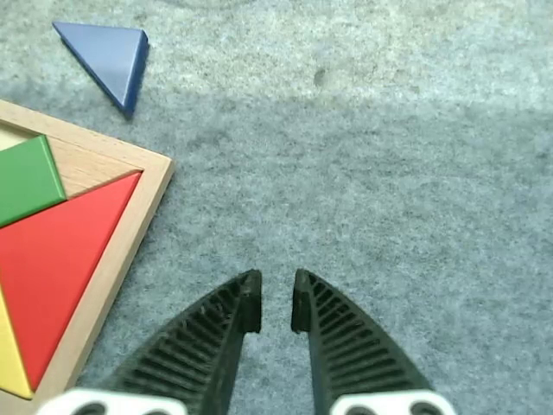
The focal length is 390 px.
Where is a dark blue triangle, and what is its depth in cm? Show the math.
Pixel: (112, 54)
Edge pixels: (89, 72), (139, 29)
Span in the image = √((139 - 89)² + (72 - 29)²) = 66 px
Actual span ≈ 3.3 cm
Distance from the camera = focal length × actual span / span in the image = 390 × 3.3 / 66 = 19.5 cm
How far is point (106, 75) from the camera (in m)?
0.189
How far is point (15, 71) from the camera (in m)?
0.198
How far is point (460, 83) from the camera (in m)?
0.206
